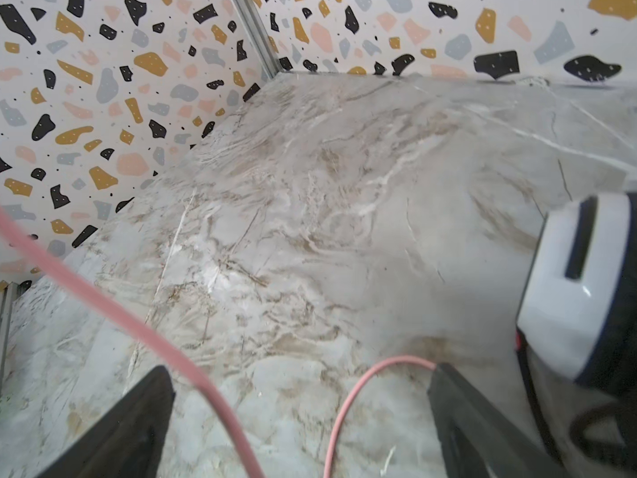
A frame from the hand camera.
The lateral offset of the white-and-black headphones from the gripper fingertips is 14 cm to the right.
